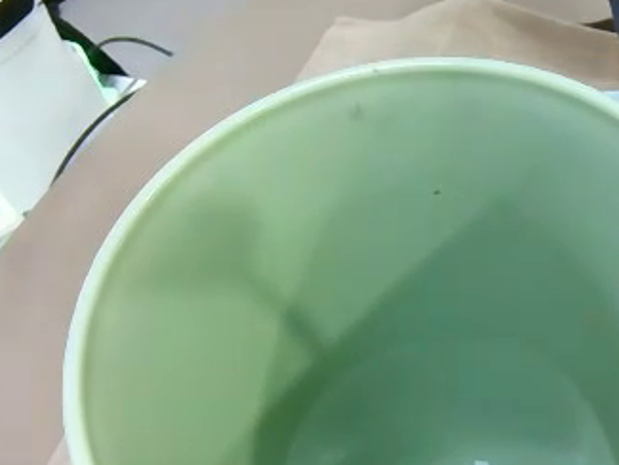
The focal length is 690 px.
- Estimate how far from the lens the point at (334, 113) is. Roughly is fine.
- 0.12 m.
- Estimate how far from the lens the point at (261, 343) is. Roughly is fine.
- 0.13 m.
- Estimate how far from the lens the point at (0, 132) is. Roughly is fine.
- 0.51 m.
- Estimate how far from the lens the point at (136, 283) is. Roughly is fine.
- 0.11 m.
